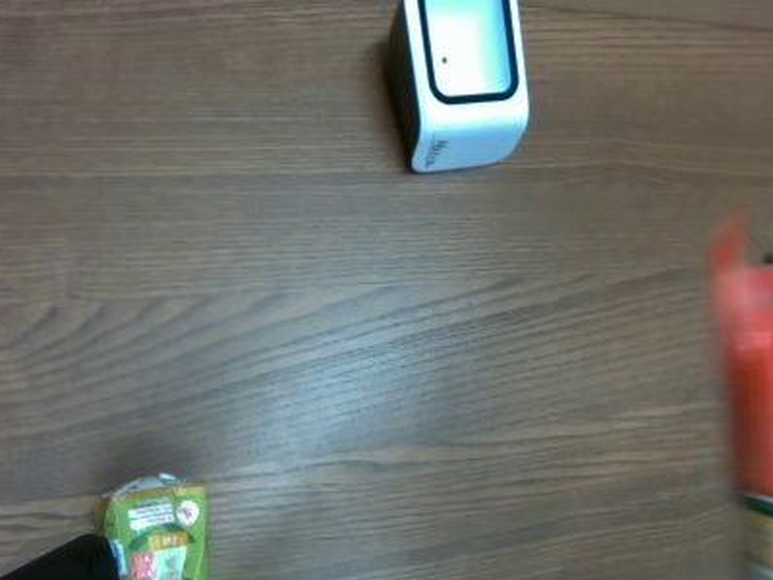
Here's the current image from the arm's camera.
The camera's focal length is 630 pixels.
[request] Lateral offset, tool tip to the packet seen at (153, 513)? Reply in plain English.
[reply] The left/right displacement of the packet seen at (153, 513) relative to the tool tip is 6.3 inches left.
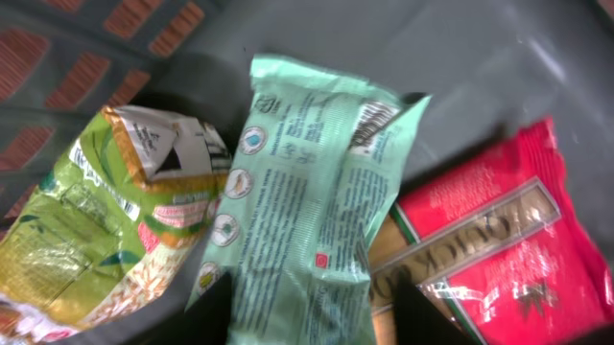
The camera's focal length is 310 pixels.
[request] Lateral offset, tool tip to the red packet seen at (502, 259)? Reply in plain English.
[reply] The left/right displacement of the red packet seen at (502, 259) relative to the tool tip is 3.1 inches right.
